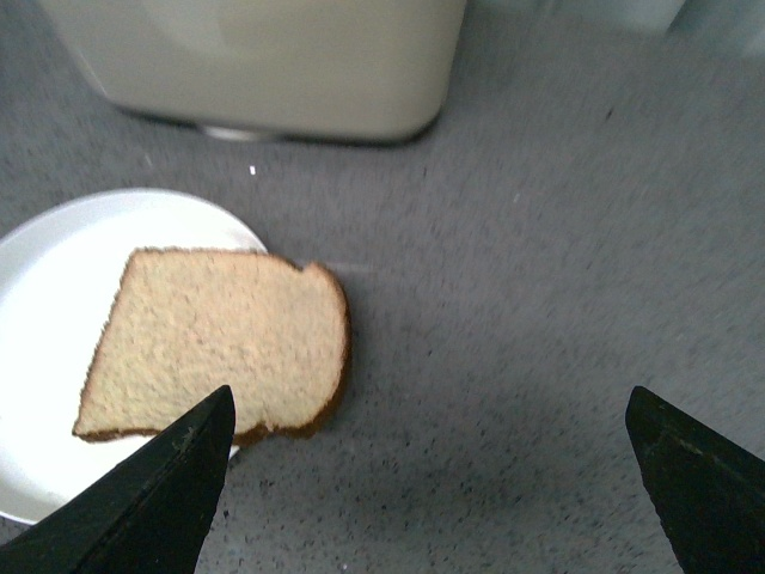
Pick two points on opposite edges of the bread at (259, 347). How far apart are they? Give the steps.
Actual size ≈ 13.3 cm
Edges: (98, 344), (349, 350)
Size in the image = √((349 − 98)² + (350 − 344)²) = 251 px
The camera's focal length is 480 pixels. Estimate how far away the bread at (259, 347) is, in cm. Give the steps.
Depth = focal length × actual size ÷ size in the image = 480 × 13.3 ÷ 251 = 25.4 cm
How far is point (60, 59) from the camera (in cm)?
35.6
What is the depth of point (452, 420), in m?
0.258
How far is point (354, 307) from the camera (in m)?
0.284
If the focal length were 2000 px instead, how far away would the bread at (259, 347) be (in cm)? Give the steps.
Depth = focal length × actual size ÷ size in the image = 2000 × 13.3 ÷ 251 = 106.0 cm
